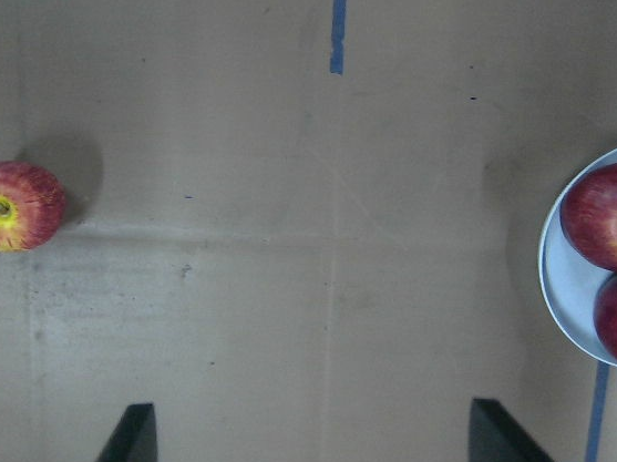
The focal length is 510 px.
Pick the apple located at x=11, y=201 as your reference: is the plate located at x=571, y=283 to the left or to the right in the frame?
Right
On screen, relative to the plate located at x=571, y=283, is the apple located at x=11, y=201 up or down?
Up
